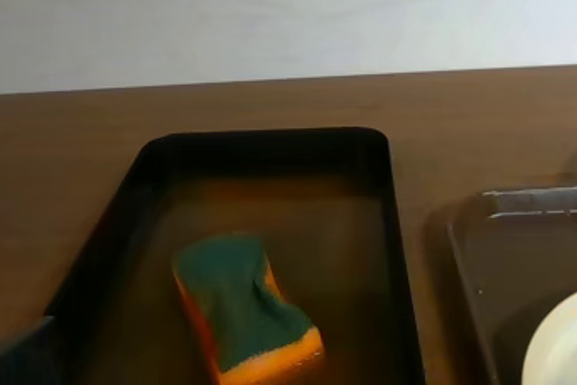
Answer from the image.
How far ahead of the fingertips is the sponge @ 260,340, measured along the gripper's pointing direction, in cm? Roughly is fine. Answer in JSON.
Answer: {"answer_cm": 14}
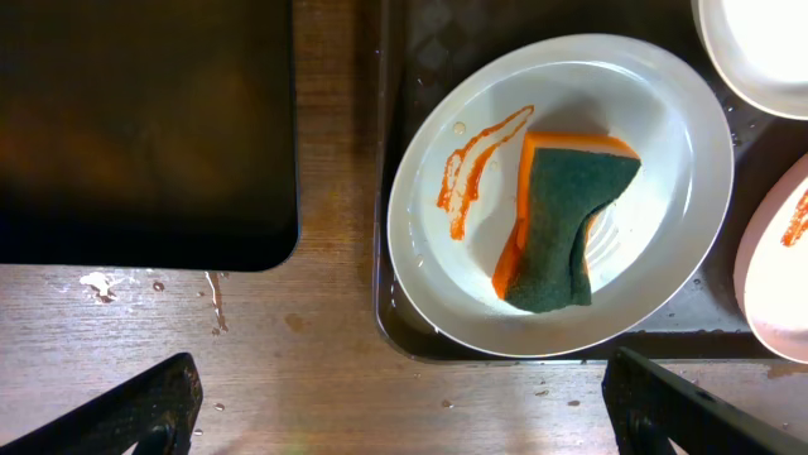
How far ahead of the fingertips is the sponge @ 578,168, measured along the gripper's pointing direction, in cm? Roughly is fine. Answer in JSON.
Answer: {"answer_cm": 12}
